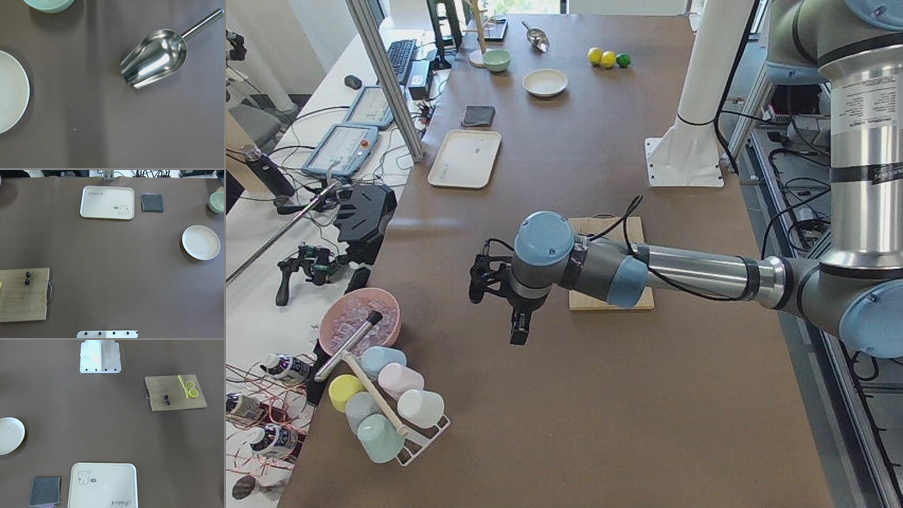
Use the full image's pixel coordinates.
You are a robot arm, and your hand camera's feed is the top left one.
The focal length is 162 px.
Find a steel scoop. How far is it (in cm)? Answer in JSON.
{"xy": [155, 59], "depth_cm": 35.5}
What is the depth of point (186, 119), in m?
0.37
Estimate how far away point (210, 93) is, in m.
0.37
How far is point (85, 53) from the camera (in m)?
0.39
